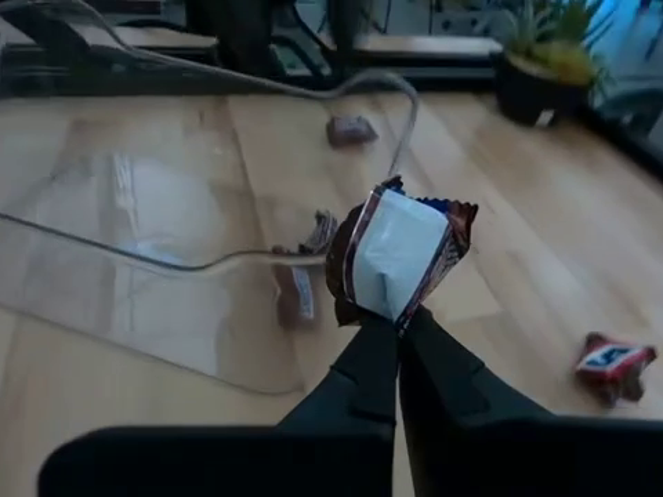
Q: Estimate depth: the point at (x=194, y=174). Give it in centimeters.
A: 34.7 cm
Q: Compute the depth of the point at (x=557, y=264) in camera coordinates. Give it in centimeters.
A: 31.9 cm
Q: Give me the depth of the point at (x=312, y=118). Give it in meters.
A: 0.436 m
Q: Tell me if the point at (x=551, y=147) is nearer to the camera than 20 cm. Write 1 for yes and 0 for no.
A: 0
